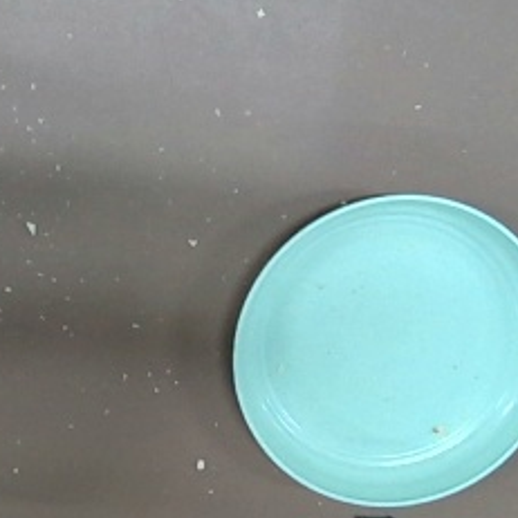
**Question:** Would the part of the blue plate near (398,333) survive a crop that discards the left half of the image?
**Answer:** yes

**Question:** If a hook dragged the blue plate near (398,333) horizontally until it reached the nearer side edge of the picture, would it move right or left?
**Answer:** right

